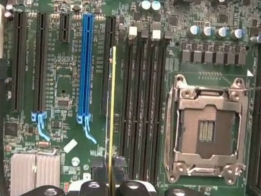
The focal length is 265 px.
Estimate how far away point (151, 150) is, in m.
0.248
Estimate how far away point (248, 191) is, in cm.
25.2
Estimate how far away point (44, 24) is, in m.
0.234
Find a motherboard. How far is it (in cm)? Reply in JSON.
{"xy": [59, 82], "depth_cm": 24.6}
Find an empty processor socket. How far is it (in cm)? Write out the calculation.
Pixel: (206, 132)
Endpoints: (203, 176), (207, 87)
Size in pixels = √((207 − 203)² + (176 − 87)²) = 89 px
Actual size ≈ 8.3 cm
Distance from the camera = focal length × actual size / size in pixels = 265 × 8.3 / 89 = 24.7 cm
